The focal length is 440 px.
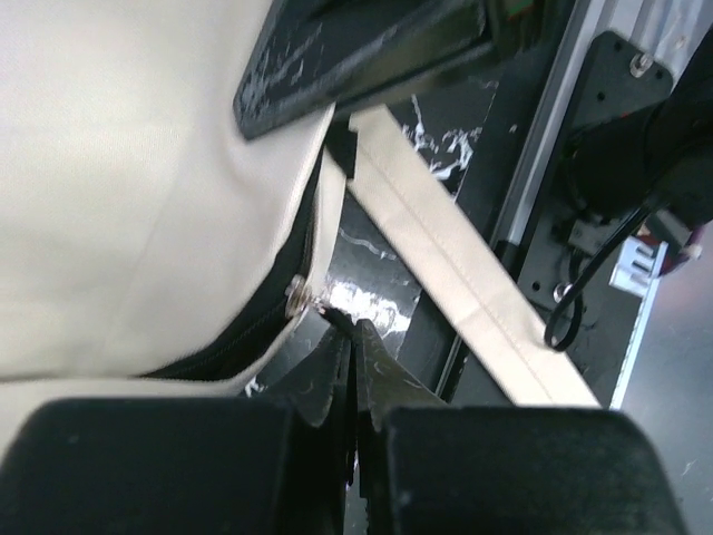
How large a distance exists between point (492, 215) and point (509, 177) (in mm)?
30

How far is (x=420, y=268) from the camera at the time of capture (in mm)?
267

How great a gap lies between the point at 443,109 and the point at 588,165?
3.82 inches

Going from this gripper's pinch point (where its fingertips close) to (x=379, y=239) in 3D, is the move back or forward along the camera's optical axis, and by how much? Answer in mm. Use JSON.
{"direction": "forward", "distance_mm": 114}

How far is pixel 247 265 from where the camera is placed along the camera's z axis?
0.144m

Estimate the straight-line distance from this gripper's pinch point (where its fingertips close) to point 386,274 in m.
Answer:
0.118

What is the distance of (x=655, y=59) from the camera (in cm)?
30.8

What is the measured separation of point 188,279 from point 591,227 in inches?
9.84

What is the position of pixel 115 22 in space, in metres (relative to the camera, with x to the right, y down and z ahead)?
(-0.092, -0.095, 0.163)

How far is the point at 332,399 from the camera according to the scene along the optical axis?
0.078 meters

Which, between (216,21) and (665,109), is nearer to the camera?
(216,21)

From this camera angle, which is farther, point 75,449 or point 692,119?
point 692,119

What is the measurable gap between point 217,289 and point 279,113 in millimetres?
62

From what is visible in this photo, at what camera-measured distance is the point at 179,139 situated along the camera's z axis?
0.538 feet

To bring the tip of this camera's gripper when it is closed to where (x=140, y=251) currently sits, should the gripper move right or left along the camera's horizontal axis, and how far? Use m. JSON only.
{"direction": "left", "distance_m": 0.079}

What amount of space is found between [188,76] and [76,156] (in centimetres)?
5.1

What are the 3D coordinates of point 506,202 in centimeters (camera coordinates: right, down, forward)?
(10.0, -4.7, 29.4)

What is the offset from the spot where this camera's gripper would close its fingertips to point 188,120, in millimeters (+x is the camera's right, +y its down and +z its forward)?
(-62, -77, 15)

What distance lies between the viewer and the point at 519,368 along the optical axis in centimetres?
27.7

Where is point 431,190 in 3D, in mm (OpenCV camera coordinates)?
(45, -50, 267)

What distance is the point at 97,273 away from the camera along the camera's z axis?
0.160m

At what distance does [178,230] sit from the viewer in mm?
158

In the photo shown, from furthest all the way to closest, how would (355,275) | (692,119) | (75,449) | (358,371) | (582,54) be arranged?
(582,54)
(355,275)
(692,119)
(358,371)
(75,449)

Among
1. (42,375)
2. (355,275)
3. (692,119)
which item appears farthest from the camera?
(355,275)

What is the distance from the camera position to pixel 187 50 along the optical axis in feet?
0.547

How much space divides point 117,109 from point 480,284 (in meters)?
0.211

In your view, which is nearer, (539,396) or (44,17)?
(44,17)
